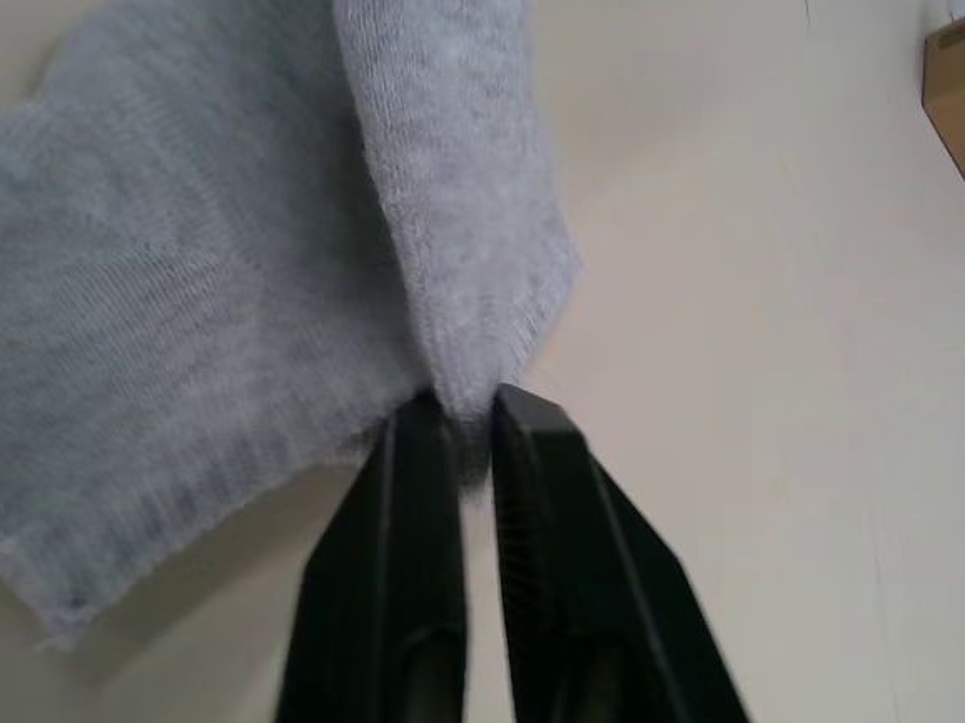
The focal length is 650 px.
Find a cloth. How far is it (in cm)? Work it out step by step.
Position in the image: (261, 217)
Endpoints: (106, 6), (335, 445)
Size in pixels = √((335 - 106)² + (445 - 6)²) = 495 px
Real size ≈ 7.4 cm
Depth = focal length × real size / size in pixels = 650 × 7.4 / 495 = 9.7 cm
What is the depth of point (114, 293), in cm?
8.6
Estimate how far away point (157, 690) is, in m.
0.077
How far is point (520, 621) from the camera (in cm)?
6.8
